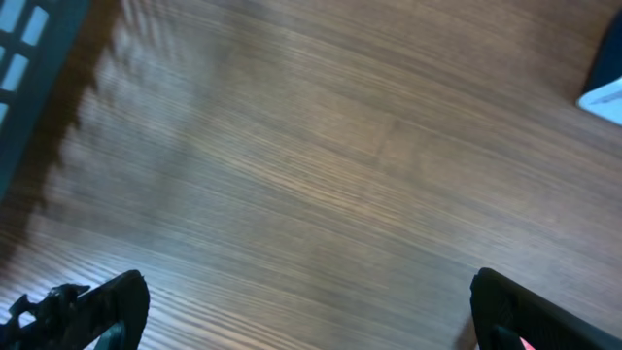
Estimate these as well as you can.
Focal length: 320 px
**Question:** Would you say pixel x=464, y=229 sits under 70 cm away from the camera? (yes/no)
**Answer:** yes

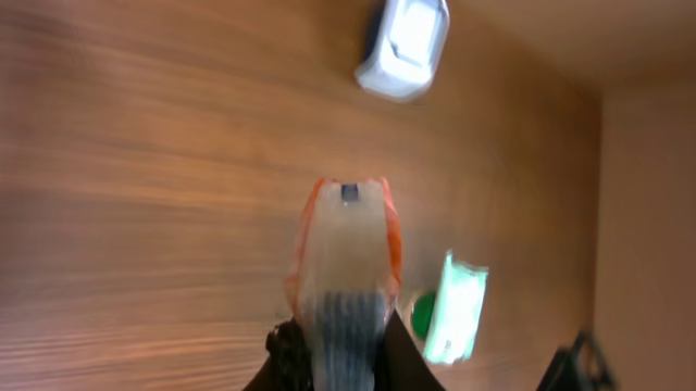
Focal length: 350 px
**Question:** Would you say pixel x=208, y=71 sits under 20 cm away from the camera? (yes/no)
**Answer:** no

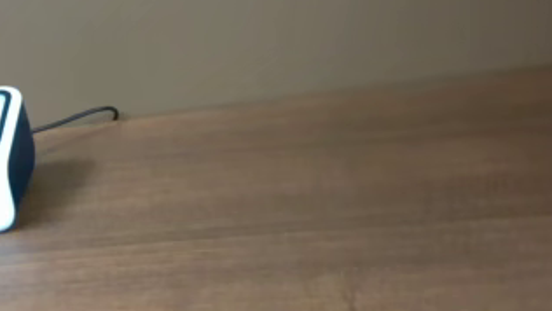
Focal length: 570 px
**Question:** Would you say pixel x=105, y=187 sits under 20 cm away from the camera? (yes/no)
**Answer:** no

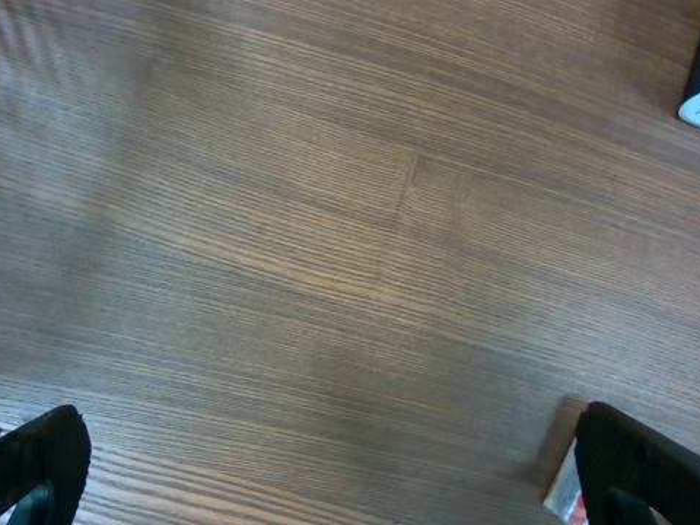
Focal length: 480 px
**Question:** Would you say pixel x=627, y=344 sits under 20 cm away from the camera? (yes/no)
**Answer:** no

